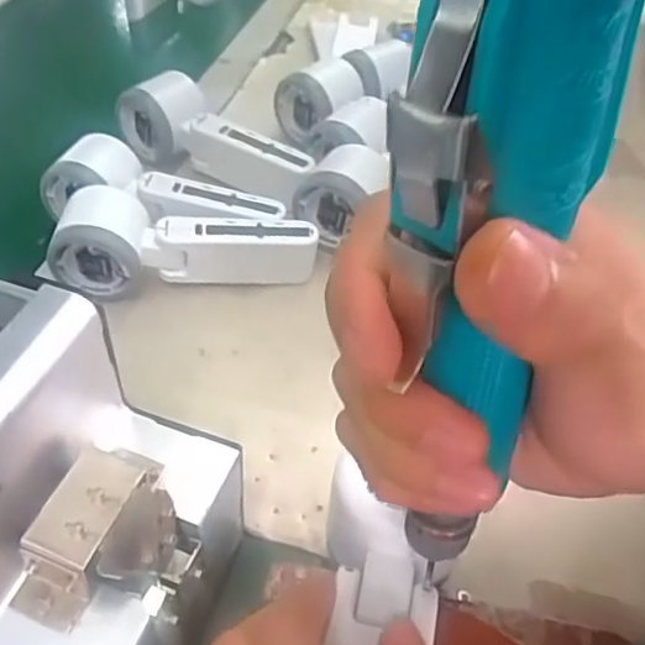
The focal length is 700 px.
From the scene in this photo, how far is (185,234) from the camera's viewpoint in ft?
1.432

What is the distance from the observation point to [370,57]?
1.901 feet

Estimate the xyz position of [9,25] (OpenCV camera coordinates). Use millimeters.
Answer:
(-556, -526, 1221)

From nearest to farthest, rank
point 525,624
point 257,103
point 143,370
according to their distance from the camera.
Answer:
point 525,624 < point 143,370 < point 257,103

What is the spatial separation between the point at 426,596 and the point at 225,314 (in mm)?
237

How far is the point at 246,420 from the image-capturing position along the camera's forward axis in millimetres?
392

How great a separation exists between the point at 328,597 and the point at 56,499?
0.100m

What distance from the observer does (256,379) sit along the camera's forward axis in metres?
0.411

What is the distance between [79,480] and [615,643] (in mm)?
213

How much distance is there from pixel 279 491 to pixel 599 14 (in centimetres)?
28.0

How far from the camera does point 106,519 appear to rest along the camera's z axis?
0.769 feet

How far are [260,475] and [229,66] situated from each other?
46.1cm

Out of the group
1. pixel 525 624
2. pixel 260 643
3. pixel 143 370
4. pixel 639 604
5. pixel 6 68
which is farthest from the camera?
pixel 6 68

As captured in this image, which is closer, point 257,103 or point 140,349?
point 140,349

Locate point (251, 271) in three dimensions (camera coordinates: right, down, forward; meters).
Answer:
(-0.047, -0.033, 0.458)

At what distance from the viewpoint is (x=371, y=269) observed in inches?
6.79

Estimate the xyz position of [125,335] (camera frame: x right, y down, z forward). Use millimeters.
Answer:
(-125, 8, 432)

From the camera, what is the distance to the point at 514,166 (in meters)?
0.143

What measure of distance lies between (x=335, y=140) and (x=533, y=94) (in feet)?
1.265

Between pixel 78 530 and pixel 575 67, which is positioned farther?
pixel 78 530

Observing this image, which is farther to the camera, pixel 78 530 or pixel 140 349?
pixel 140 349

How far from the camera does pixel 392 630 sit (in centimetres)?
24.3

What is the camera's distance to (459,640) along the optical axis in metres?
0.275
